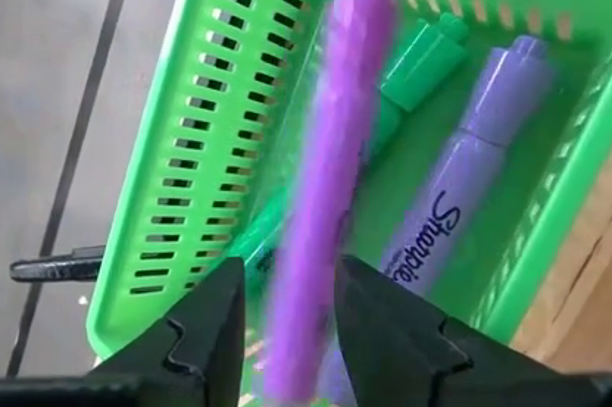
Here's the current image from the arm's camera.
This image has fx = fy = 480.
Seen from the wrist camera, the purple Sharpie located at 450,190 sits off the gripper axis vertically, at 1 centimeter up.
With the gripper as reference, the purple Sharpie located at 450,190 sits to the right.
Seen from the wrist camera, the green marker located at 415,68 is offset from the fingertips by 4 centimeters right.
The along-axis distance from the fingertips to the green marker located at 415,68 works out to 5 centimeters.
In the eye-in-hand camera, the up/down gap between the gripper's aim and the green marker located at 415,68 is 4 centimeters up.
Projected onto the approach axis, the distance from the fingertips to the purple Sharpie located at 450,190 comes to 3 centimeters.
